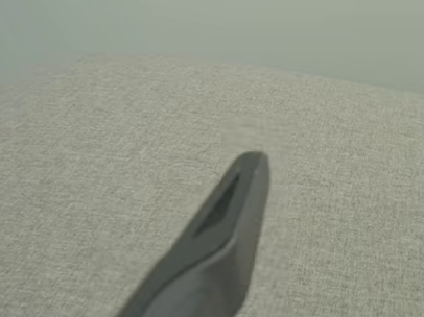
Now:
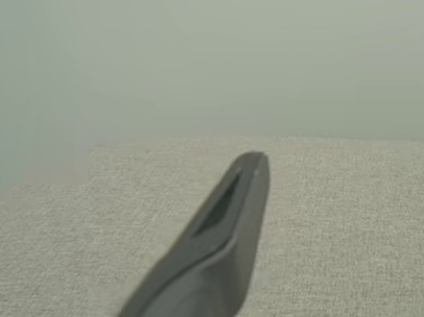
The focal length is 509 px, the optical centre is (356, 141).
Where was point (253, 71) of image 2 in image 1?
out of view
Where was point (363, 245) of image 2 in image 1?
[393, 219]
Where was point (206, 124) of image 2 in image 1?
[213, 49]
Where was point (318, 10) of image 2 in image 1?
out of view
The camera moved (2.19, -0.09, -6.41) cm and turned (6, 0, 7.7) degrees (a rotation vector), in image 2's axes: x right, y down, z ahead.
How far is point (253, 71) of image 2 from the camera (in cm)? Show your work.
In image 1: out of view, so can't triangulate
Estimated depth ≈ 75.4 cm
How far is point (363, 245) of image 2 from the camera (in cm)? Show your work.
In image 1: (393, 219)
Lens distortion: small
With the camera's turn undone = (393, 219) rotated by (-6, 0, -7.7) degrees = (408, 269)
Disparity in x = 408 − 363 = 45 px
Pixels from centre = 408 − 356 = 52 px
Depth = (focal length × move right − pixels from centre × move ahead) / disparity = (509 × 2.19 − 52 × (-6.41)) / 45 = (1114.71 − (-333.32)) / 45 = 1448.03 / 45 = 32.2 cm
